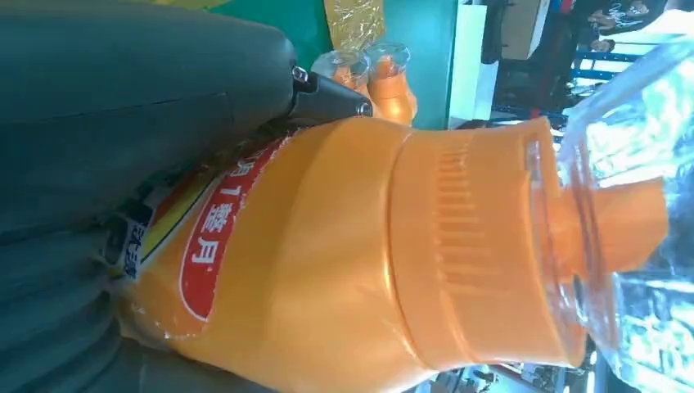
Along the camera's viewing axis, the surface at (x=389, y=106) is 43.8cm out.
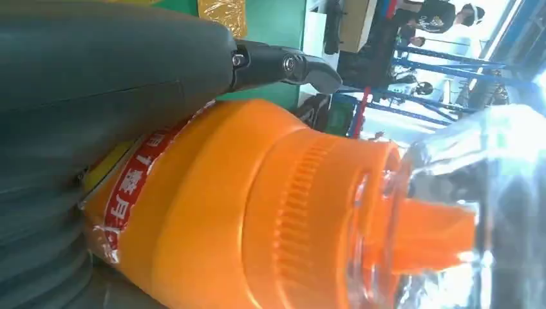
Along the camera's viewing axis, the surface at (x=358, y=114) is 217.9cm out.
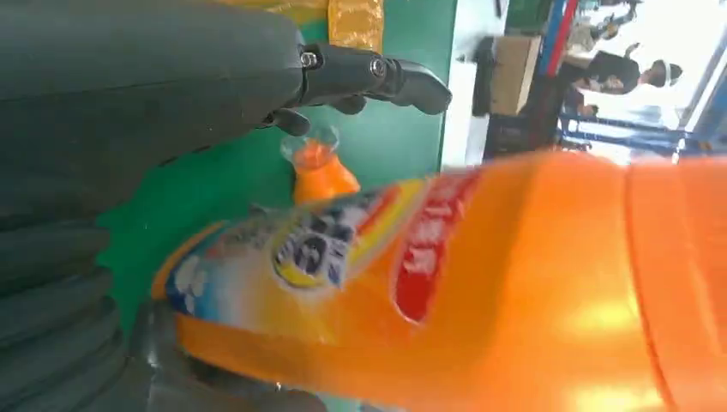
Along the camera's viewing axis, the surface at (x=243, y=202) is 36.8cm out.
